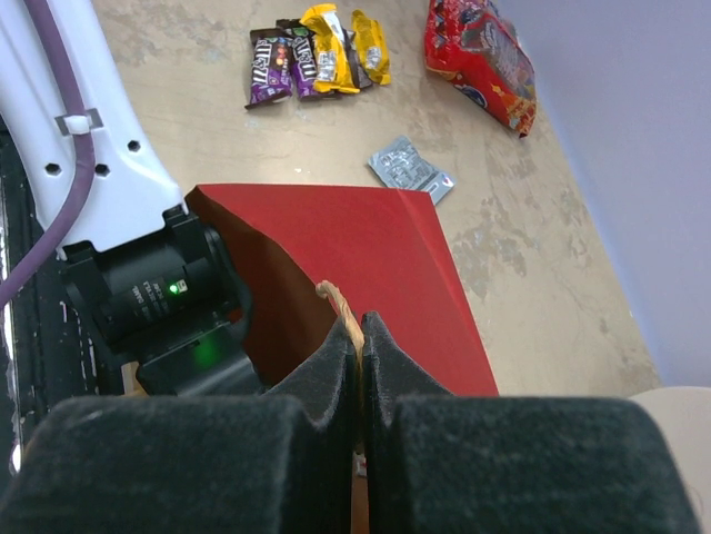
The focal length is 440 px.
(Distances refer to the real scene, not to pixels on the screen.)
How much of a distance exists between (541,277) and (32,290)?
0.615 m

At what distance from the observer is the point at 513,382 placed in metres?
0.559

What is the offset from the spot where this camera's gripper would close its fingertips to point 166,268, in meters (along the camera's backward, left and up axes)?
(-0.082, 0.104, 0.018)

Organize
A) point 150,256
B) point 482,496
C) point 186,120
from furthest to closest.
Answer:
point 186,120 > point 150,256 > point 482,496

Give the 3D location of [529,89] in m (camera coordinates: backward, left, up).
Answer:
(-0.673, -0.259, 0.285)

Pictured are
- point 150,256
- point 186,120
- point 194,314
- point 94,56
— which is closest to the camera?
point 94,56

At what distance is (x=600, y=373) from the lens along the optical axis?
2.013 ft

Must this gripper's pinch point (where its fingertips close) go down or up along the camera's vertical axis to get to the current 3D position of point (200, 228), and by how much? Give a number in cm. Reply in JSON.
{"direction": "up", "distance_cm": 4.0}

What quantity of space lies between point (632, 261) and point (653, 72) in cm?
27.7

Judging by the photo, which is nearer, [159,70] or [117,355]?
[117,355]

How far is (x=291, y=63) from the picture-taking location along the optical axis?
1.897ft

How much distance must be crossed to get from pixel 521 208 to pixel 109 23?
60.7cm

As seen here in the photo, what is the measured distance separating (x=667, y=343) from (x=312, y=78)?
64.0 cm

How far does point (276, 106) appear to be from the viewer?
571mm

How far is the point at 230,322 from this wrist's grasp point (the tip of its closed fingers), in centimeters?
13.4

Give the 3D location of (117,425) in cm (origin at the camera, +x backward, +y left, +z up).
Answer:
(-3.3, 1.9, -1.2)

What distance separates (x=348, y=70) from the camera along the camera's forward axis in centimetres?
58.4

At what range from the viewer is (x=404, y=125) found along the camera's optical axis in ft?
2.096

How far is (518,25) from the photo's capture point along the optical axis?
0.812 meters

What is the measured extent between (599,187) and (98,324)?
740mm

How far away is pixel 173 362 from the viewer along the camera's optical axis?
8.96 inches

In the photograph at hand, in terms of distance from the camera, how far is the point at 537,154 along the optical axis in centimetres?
71.9

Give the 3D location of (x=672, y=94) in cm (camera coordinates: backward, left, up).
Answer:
(-60.3, -43.4, 25.0)

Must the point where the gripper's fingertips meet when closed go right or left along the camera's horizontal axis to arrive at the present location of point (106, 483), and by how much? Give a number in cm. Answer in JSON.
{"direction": "left", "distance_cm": 1.7}

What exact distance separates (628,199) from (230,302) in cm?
65.7

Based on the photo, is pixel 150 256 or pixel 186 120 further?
pixel 186 120

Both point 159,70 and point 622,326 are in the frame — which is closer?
point 159,70
